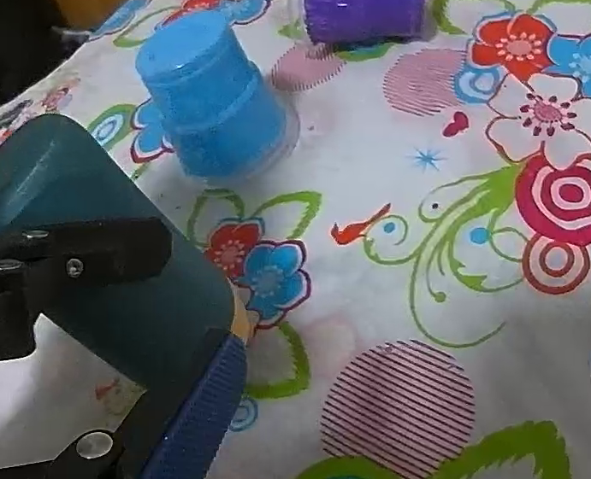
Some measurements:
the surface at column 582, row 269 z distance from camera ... 7.5 in.
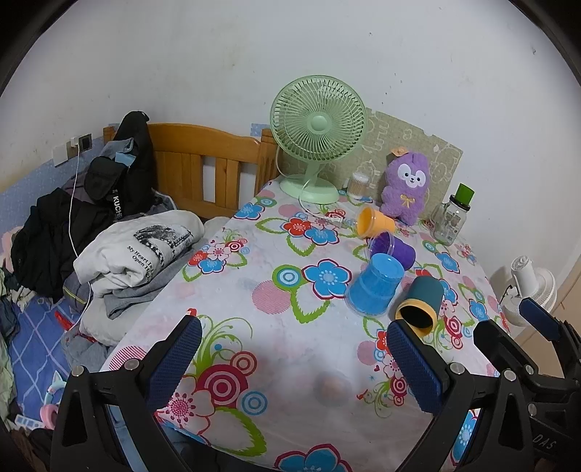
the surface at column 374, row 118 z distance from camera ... 21.4 in.
